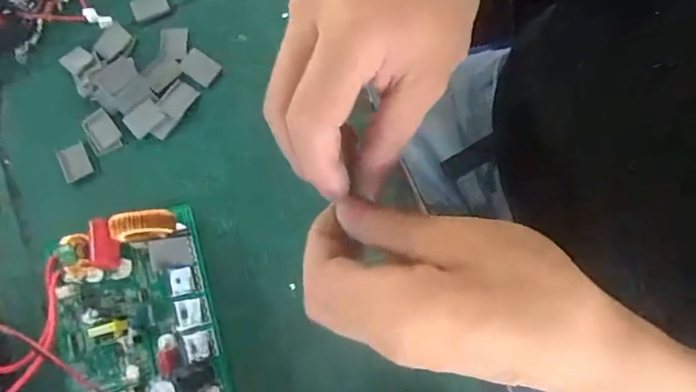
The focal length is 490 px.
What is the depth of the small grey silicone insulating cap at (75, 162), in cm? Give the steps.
Endpoints: (68, 147), (82, 178)
Physical span ≈ 2.3 cm
Span in the image = √((82 - 68)² + (178 - 147)²) = 34 px
Depth = focal length × physical span / span in the image = 490 × 2.3 / 34 = 33.1 cm
